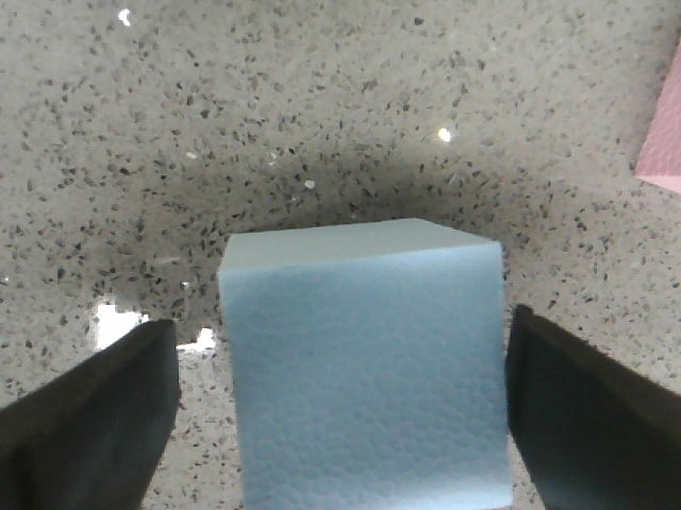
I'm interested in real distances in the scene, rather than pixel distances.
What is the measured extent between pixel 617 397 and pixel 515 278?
0.349 ft

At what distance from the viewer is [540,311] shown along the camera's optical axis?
0.597ft

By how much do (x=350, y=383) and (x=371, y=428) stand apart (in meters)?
0.011

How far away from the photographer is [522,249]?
17.8 centimetres

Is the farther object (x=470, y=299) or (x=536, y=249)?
(x=536, y=249)

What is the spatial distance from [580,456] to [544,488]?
1.5 centimetres

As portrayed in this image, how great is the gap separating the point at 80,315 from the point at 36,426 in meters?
0.102

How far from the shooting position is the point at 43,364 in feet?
0.520

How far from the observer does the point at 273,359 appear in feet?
0.350

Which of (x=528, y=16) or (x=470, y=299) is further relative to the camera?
(x=528, y=16)

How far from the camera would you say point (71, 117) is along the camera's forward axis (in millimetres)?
153

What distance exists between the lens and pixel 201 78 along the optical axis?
158 mm

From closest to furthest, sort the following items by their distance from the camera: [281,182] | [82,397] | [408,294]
[82,397]
[408,294]
[281,182]

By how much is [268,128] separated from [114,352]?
9.2 cm

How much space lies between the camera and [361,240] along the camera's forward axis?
13.2cm

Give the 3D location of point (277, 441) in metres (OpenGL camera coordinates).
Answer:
(-0.013, -0.043, -0.108)

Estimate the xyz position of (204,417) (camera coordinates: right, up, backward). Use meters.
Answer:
(-0.044, -0.059, -0.168)

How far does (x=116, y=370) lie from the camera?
0.267ft

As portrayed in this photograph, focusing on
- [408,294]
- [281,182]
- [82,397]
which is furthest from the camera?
[281,182]

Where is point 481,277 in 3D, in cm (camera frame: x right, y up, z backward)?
(3.0, -1.0, -11.2)

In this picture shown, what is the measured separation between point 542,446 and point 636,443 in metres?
0.028

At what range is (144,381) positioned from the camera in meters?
0.090

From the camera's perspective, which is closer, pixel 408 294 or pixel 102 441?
pixel 102 441
